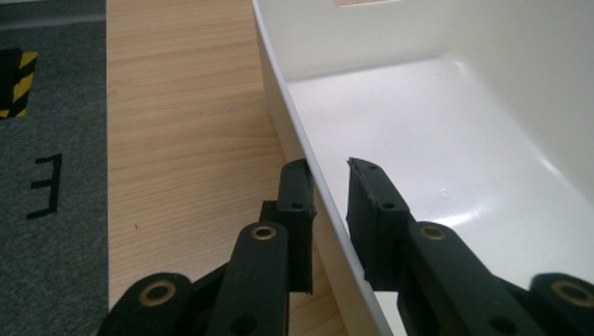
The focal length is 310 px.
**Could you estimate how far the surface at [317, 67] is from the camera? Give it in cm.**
24.7 cm.

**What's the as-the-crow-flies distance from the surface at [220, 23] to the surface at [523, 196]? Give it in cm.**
28.7 cm.

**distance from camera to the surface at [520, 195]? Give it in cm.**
20.6 cm.

